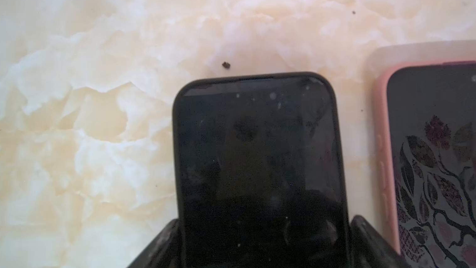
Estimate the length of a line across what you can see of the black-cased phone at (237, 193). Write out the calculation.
Actual size ≈ 7.5 cm
Opposite edges: (177, 197), (345, 187)
Size in pixels = √((345 - 177)² + (197 - 187)²) = 168 px
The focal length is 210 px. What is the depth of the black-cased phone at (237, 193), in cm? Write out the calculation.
Distance = focal length · actual size / size in pixels = 210 · 7.5 / 168 = 9.4 cm
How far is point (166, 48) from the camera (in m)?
0.117
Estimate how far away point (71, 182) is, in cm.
11.2
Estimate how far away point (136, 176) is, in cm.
11.1
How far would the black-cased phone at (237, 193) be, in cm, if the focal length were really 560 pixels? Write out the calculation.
Distance = focal length · actual size / size in pixels = 560 · 7.5 / 168 = 25.0 cm
